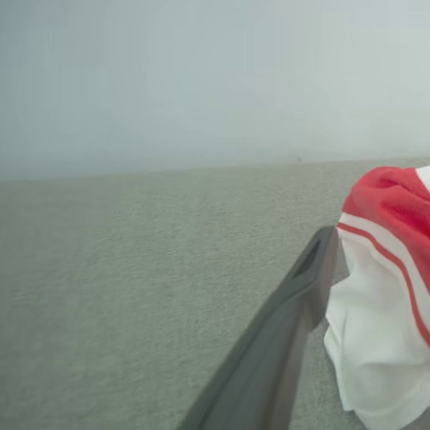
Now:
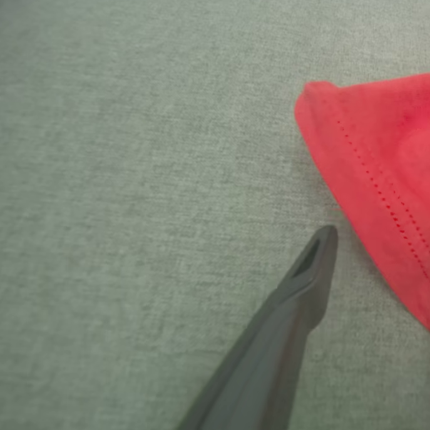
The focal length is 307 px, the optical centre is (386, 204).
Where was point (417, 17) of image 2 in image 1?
[188, 265]
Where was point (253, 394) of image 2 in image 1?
on the gripper
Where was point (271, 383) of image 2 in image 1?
on the gripper
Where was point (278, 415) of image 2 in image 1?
on the gripper
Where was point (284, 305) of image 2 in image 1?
on the gripper
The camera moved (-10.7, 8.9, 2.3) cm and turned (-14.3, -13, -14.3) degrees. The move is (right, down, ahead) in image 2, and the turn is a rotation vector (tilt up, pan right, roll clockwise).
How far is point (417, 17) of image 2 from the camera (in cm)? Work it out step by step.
Same point in image 1: (188, 265)
Lens distortion: small
Without the rotation = (188, 265) rotated by (14.3, 13, 14.3) degrees = (276, 149)
Disparity in x = 276 − 417 = -141 px
Pixels from centre = 276 − 386 = -110 px
Depth = (focal length × move right − pixels from centre × move ahead) ÷ disparity = (307 × (-10.7) − (-110) × 2.3) ÷ (-141) = (-3284.9 − (-253)) ÷ (-141) = -3031.9 ÷ (-141) = 21.5 cm
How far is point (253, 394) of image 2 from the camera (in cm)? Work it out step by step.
Same point in image 1: it moves with the camera, so can't triangulate
Estimated depth ≈ 5.7 cm
